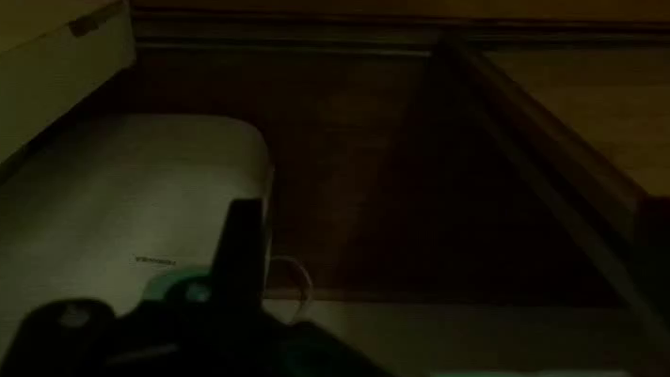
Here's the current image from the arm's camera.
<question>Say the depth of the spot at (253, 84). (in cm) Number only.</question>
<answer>115.0</answer>
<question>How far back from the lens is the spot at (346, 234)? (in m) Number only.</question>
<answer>1.269</answer>
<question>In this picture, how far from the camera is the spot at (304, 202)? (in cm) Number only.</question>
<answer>124.1</answer>
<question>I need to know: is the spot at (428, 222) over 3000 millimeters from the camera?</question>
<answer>no</answer>
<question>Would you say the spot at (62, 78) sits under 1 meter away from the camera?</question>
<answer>yes</answer>
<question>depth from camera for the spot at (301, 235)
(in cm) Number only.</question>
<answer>127.0</answer>
